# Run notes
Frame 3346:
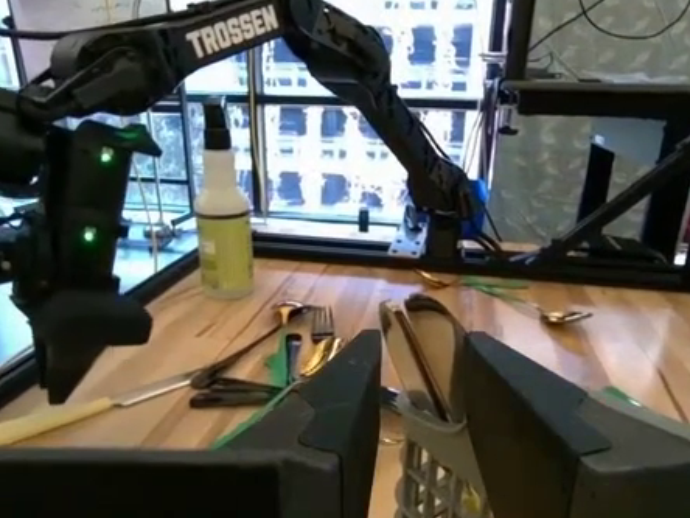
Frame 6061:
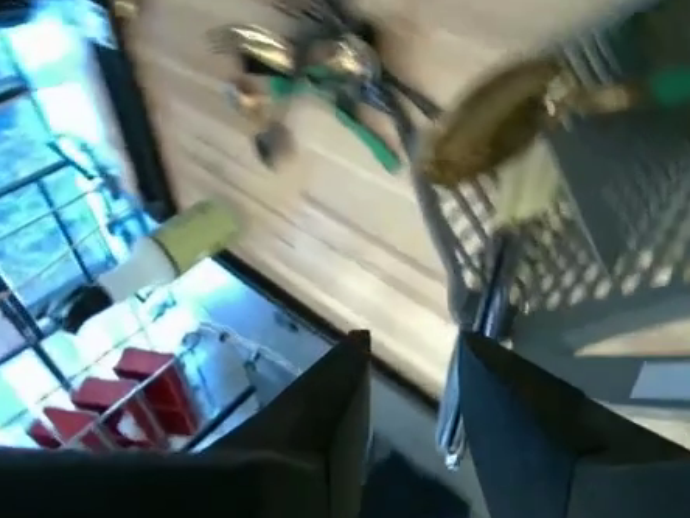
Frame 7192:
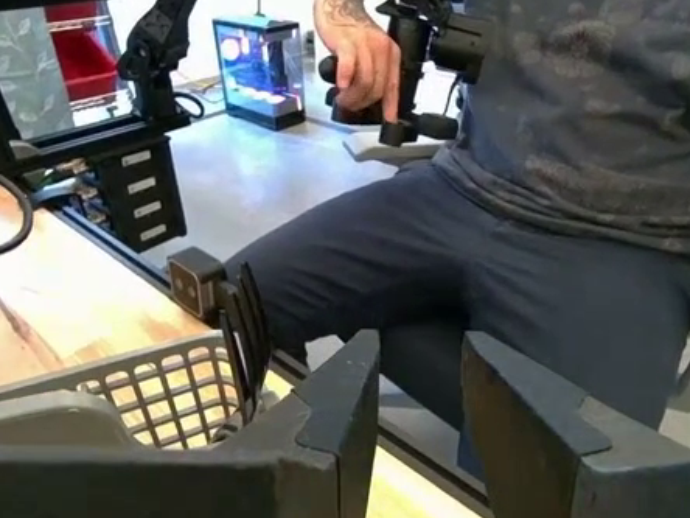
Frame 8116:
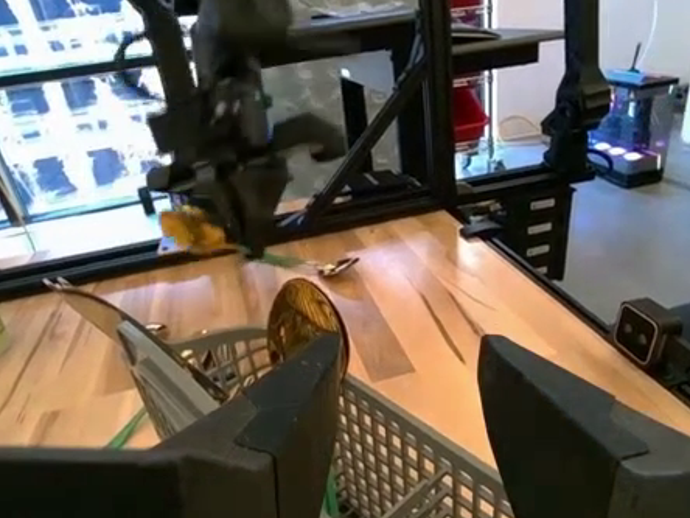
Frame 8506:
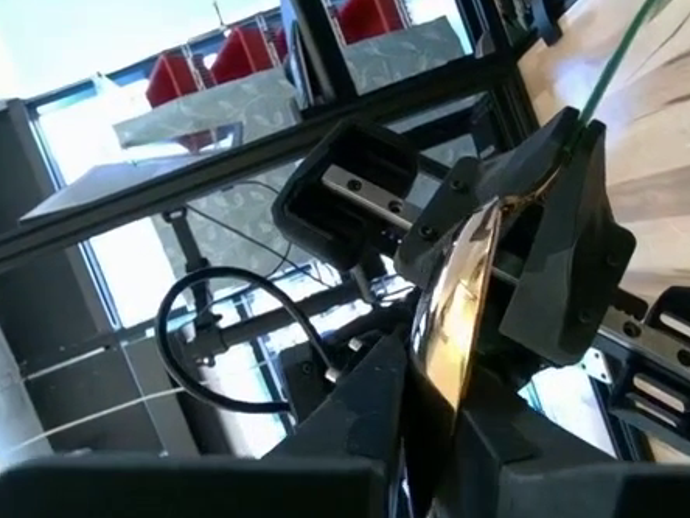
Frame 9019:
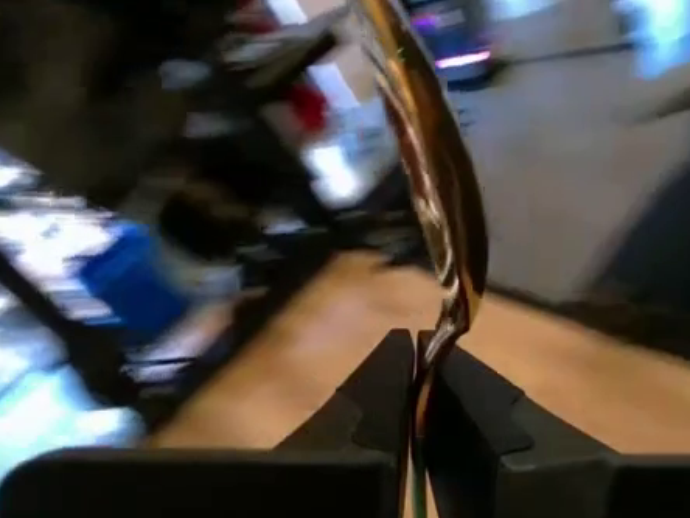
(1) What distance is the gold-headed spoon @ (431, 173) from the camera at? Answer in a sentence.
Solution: The distance between the camera and the gold-headed spoon @ (431, 173) comes out to 0.076 m.
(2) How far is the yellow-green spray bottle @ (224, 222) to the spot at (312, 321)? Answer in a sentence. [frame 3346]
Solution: The vector from the yellow-green spray bottle @ (224, 222) to the spot at (312, 321) has a length of 0.171 m.
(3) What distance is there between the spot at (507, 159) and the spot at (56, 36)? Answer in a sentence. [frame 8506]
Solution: Going straight from the spot at (507, 159) to the spot at (56, 36) covers 3.775 m.
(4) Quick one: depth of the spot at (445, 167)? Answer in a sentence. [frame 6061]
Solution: Relative to the camera, the spot at (445, 167) sits at a depth of 0.166 m.
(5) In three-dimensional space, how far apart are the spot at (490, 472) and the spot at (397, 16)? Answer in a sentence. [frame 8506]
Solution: The spot at (397, 16) lies at a distance from the spot at (490, 472) of about 2.870 m.
